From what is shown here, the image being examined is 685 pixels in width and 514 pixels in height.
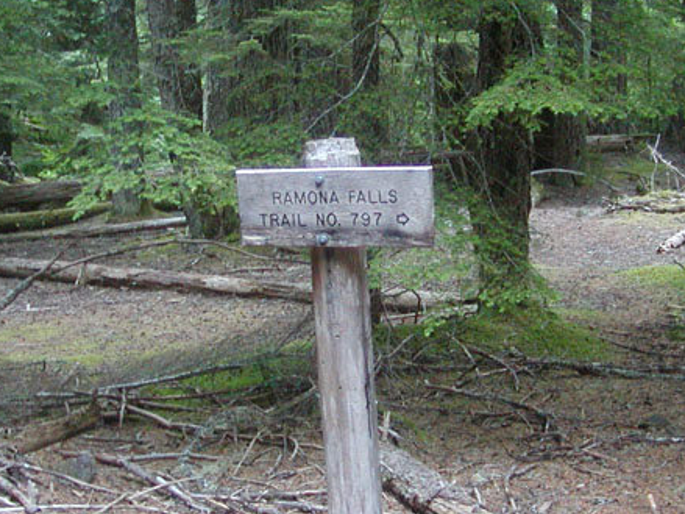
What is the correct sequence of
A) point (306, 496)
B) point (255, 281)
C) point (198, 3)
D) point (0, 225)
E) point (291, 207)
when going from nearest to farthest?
point (291, 207), point (306, 496), point (255, 281), point (0, 225), point (198, 3)

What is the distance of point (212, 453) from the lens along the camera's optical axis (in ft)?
24.0

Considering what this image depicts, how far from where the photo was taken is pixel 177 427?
7.68 meters

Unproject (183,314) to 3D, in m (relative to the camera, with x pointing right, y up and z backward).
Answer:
(-1.84, -0.67, -12.15)

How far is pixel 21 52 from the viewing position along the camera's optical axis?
791 cm

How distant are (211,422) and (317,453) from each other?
89cm

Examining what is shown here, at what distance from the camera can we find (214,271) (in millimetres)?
14258

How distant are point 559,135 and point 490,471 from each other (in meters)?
11.8

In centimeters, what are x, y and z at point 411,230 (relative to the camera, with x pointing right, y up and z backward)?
(25, 10, -386)

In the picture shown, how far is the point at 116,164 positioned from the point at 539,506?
3.43m

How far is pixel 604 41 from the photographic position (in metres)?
7.07

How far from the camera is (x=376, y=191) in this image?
3890mm

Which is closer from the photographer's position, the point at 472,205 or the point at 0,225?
the point at 472,205

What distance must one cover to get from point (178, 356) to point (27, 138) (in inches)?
483

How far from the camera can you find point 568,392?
8.22 metres

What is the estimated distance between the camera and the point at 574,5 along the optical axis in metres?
7.43

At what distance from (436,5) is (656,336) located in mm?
4206

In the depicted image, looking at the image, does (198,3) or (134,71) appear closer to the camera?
(134,71)

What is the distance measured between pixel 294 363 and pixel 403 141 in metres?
2.13

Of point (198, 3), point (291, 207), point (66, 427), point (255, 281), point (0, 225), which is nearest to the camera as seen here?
point (291, 207)

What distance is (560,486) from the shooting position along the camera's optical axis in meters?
6.51

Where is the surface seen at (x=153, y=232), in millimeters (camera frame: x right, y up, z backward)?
(-3045, 401, -17014)

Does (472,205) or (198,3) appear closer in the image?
(472,205)
